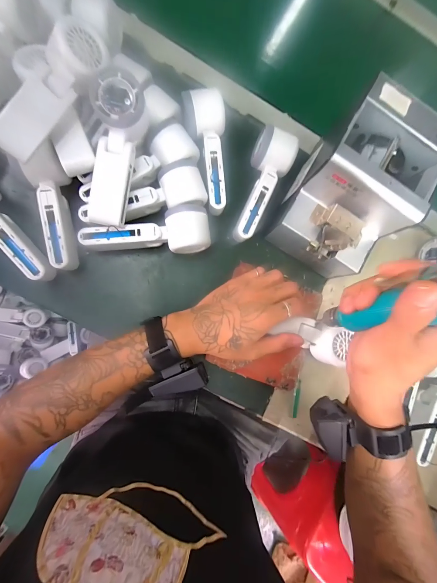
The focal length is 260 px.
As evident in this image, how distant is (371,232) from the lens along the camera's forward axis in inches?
13.09

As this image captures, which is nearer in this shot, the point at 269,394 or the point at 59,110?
the point at 59,110

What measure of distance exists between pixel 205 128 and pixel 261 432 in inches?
21.13

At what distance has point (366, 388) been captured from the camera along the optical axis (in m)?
0.23

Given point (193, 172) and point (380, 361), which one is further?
point (193, 172)

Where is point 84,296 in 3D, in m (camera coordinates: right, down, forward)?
(-0.188, 0.006, 0.360)

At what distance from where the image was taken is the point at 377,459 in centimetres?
25.8

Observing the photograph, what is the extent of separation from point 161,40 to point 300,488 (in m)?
1.06

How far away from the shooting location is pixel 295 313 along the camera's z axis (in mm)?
302

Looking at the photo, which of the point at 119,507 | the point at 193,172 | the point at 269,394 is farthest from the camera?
the point at 269,394

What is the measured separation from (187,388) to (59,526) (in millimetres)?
160

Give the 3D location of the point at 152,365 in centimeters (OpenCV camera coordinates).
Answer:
(-7.5, 8.4, 29.1)

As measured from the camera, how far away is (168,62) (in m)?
0.38

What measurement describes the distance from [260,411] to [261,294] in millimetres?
190

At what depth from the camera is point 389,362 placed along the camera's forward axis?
208 millimetres

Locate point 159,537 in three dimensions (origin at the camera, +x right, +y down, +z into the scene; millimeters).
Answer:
(-54, 223, 233)

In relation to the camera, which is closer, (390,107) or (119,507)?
(119,507)

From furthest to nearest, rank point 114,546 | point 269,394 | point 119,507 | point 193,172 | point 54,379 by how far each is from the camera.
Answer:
point 269,394 → point 193,172 → point 54,379 → point 119,507 → point 114,546

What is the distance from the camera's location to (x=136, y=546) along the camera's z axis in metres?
0.22

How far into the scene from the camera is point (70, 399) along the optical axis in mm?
272

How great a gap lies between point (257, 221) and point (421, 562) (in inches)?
15.90

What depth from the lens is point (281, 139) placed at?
35.1 centimetres

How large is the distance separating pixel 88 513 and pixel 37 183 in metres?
0.36
